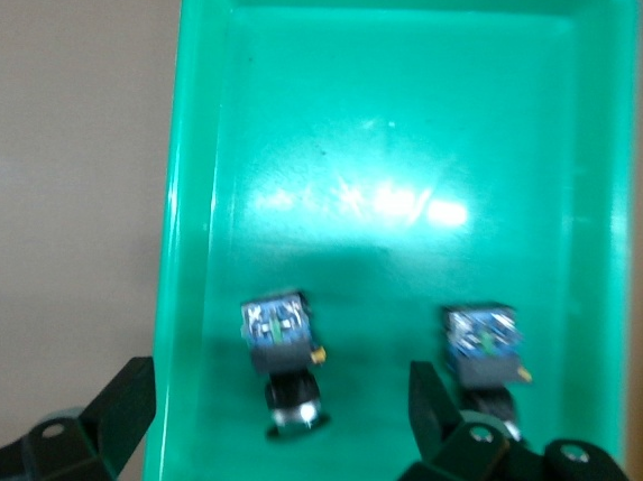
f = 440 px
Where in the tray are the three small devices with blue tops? There are only two such devices, both in the lower part of the tray.
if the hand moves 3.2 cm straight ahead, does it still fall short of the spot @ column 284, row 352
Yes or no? yes
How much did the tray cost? Can't tell from the photo
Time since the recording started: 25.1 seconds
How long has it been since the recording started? 25.1 seconds
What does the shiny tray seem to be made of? Plastic
